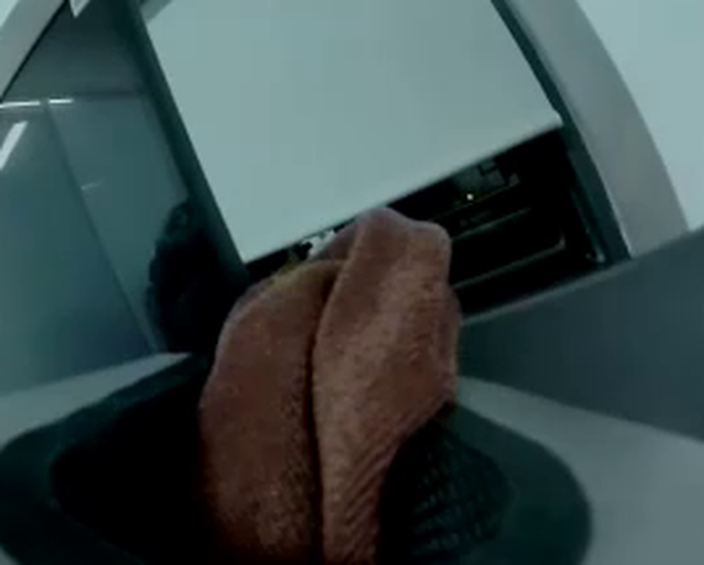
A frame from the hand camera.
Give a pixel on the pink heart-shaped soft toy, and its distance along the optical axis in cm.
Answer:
I can't spot any pink heart-shaped soft toy.
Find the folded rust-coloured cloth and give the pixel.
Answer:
x=332, y=390
